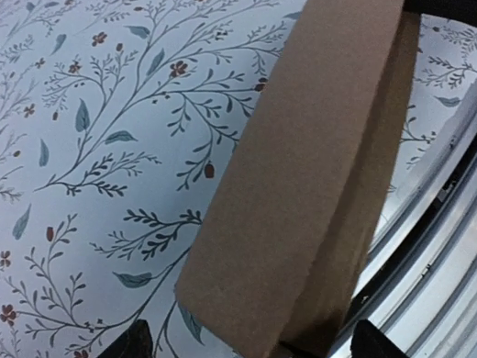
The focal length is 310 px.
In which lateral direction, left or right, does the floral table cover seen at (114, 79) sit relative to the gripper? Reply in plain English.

Relative to the gripper, the floral table cover seen at (114, 79) is on the left.

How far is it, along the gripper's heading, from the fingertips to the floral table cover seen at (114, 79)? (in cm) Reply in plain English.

Looking down the gripper's axis, the fingertips are behind the floral table cover seen at (114, 79) by 19 cm.

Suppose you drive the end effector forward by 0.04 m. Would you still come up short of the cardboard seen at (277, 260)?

no

